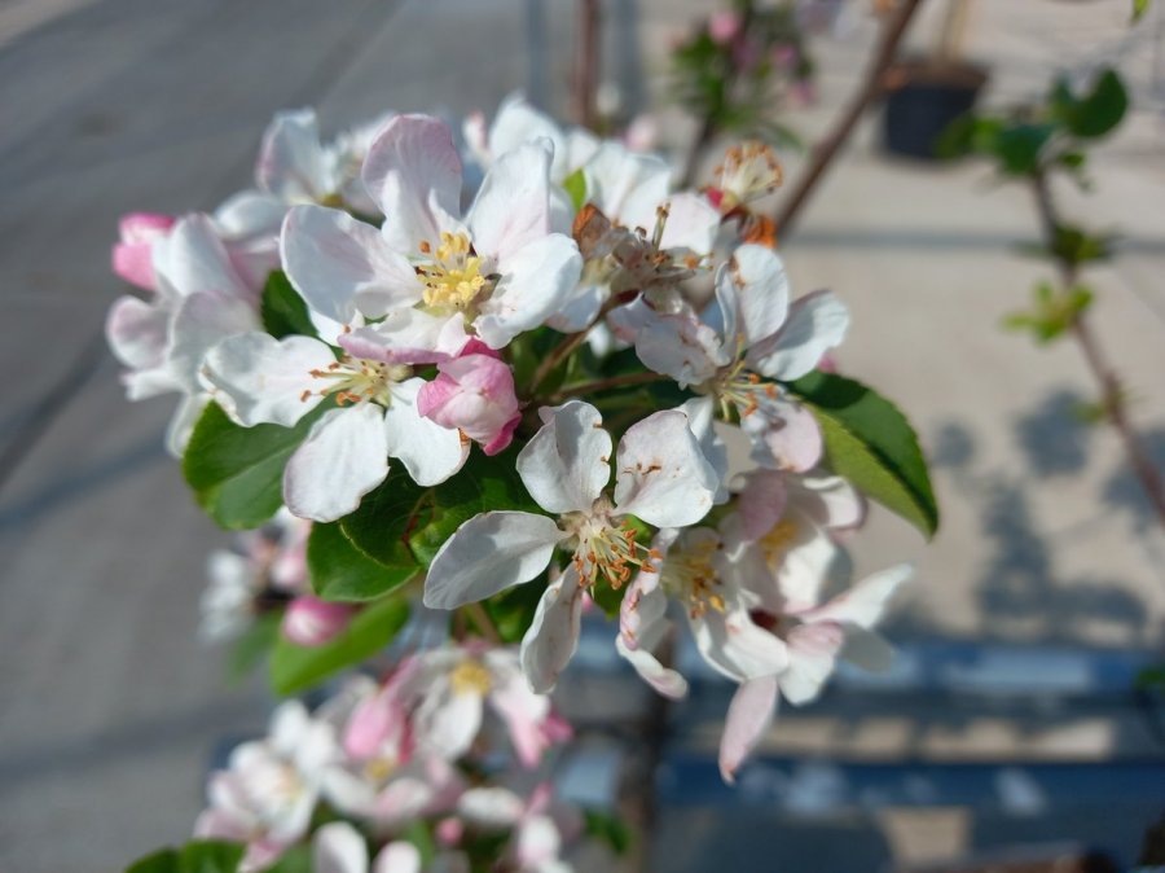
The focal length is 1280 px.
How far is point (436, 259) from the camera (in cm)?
17.7
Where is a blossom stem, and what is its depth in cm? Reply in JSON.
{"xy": [606, 385], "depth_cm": 19.1}
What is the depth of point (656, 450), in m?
0.166
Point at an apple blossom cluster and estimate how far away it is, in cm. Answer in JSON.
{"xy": [502, 446], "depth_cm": 16.8}
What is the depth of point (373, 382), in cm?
17.6
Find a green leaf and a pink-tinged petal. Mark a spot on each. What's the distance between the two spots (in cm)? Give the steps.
Green leaf: at (432, 508), depth ≈ 17.5 cm
Pink-tinged petal: at (489, 557), depth ≈ 16.6 cm
Difference across the image ≈ 1.0 cm
Depth difference = 17.5 - 16.6 = 0.9 cm
Straight-line distance = sqrt(difference across the image^2 + depth difference^2) = sqrt(1.0^2 + 0.9^2) = 1.3 cm
